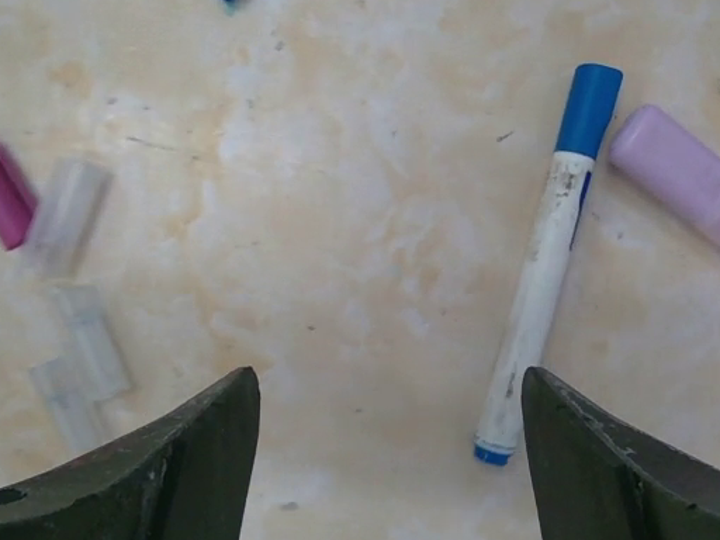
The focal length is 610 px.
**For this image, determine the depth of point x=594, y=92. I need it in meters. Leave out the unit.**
0.20

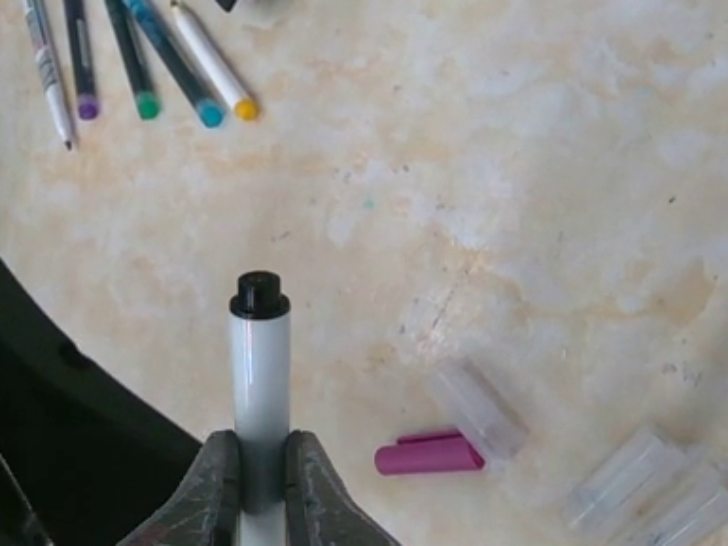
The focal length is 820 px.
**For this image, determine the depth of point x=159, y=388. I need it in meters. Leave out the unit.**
0.39

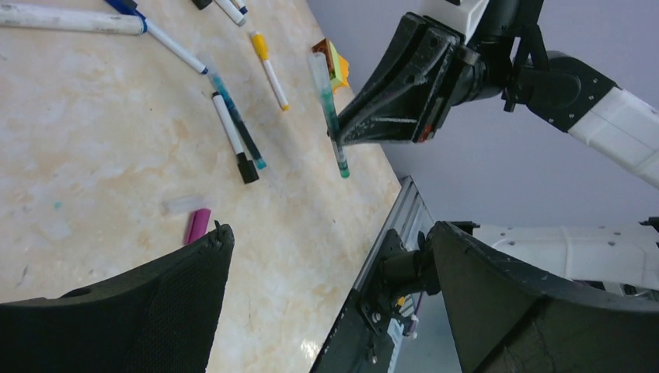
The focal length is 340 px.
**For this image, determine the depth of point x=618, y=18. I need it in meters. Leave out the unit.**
0.52

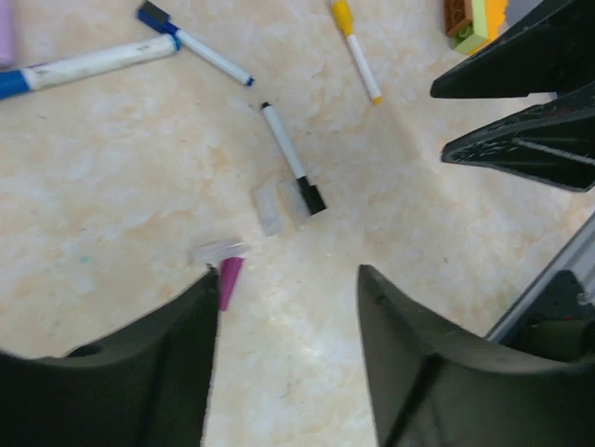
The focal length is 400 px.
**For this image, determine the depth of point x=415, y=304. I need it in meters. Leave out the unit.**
0.10

